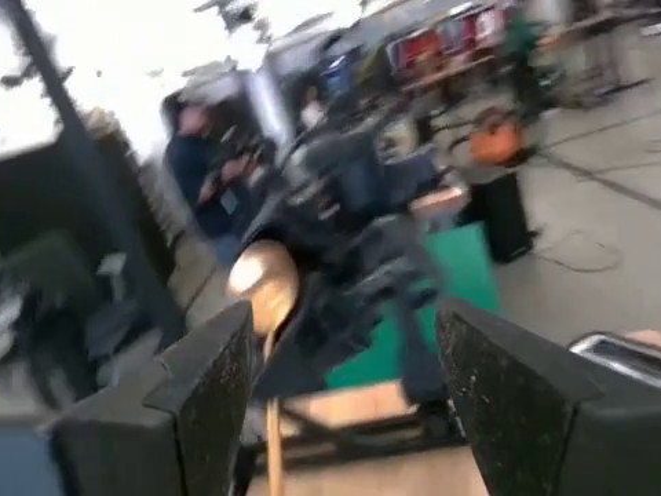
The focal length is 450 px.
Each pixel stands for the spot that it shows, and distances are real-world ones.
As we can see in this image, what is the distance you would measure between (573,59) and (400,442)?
5.322 meters

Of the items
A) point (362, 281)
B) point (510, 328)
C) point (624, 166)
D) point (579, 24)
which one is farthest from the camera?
point (579, 24)

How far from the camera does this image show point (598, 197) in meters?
3.394

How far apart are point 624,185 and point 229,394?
3.982 meters

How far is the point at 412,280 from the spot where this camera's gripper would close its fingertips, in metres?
0.177

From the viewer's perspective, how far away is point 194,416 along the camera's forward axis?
0.065 meters

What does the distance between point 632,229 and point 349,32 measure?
9.786 ft

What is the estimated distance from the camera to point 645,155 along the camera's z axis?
3.699m

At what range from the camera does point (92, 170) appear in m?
0.629

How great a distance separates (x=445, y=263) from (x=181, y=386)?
1923 millimetres

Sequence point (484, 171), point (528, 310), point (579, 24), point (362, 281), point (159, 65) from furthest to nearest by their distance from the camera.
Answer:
point (579, 24), point (159, 65), point (484, 171), point (528, 310), point (362, 281)

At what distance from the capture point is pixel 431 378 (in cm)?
68.7

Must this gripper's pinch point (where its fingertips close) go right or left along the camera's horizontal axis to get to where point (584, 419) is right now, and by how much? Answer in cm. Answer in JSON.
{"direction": "right", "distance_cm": 3.1}

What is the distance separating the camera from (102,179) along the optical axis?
638 mm

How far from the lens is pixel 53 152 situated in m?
3.346

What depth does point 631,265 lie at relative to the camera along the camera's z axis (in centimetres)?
252.4

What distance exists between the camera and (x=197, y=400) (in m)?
0.066

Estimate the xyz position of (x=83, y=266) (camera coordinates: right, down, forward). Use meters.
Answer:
(-1.886, 0.142, 3.271)

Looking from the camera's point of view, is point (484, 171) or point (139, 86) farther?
point (139, 86)

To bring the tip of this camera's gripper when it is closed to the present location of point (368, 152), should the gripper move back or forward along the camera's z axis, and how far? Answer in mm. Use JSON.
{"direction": "forward", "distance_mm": 225}

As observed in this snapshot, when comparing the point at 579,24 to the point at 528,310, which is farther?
the point at 579,24

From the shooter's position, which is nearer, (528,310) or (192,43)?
(528,310)

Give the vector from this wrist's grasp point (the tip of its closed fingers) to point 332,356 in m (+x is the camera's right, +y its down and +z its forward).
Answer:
(-0.001, 0.046, 0.161)

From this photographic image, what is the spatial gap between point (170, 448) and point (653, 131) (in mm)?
5002

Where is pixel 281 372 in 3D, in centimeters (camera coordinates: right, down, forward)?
(-2.8, 7.0, 25.2)

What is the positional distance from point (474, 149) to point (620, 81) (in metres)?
1.940

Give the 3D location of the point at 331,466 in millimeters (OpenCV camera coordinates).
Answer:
(0, 389, 800)
